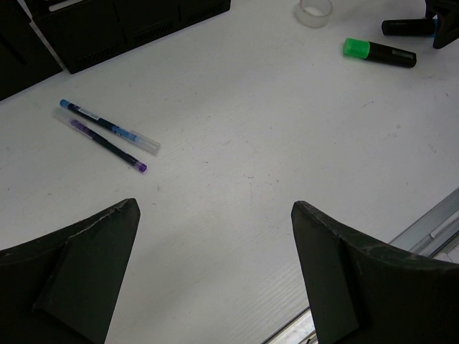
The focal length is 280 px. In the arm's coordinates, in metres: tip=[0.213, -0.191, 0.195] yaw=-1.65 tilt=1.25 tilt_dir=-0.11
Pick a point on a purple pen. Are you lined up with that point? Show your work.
Purple pen: at (107, 142)
Spot straight below the gripper: (206, 245)
Error right in the picture ~ -0.124 m
Error up in the picture ~ 0.119 m
Picture right, in the arm's axes = (cos(yaw), sin(yaw)) = (cos(-1.65), sin(-1.65)) = (-0.079, -0.997)
Picture up, in the arm's axes = (-sin(yaw), cos(yaw)) = (0.997, -0.079)
Move = error right * picture right + error up * picture up = -0.124 * (-0.079, -0.997) + 0.119 * (0.997, -0.079) = (0.128, 0.114) m
Goal = tip + move = (0.213, -0.191) + (0.128, 0.114) = (0.341, -0.077) m
Length of the move = sqrt(0.128**2 + 0.114**2) = 0.171 m
Lined up (within 0.02 m)? 0.171 >= 0.02, so no
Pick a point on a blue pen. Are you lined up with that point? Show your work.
Blue pen: at (112, 127)
Spot straight below the gripper: (206, 245)
Error right in the picture ~ -0.120 m
Error up in the picture ~ 0.140 m
Picture right, in the arm's axes = (cos(yaw), sin(yaw)) = (cos(-1.65), sin(-1.65)) = (-0.079, -0.997)
Picture up, in the arm's axes = (-sin(yaw), cos(yaw)) = (0.997, -0.079)
Move = error right * picture right + error up * picture up = -0.120 * (-0.079, -0.997) + 0.140 * (0.997, -0.079) = (0.149, 0.109) m
Goal = tip + move = (0.213, -0.191) + (0.149, 0.109) = (0.362, -0.082) m
Length of the move = sqrt(0.149**2 + 0.109**2) = 0.185 m
Lined up (within 0.02 m)? 0.185 >= 0.02, so no
